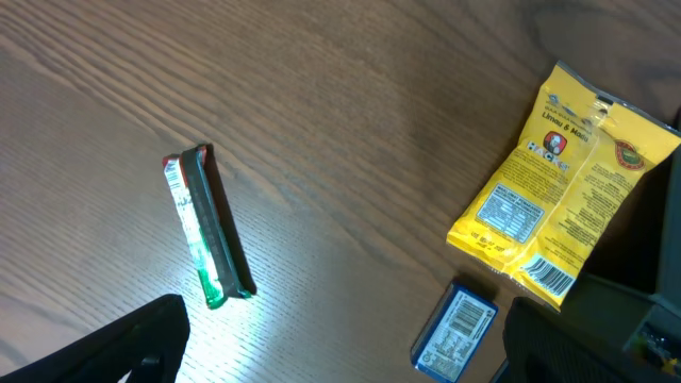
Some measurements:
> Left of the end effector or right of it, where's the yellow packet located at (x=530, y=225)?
I'd say right.
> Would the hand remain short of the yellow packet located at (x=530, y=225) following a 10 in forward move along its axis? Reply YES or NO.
NO
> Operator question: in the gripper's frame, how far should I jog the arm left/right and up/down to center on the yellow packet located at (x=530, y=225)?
You'd move 5.8 in to the right and 2.8 in down.
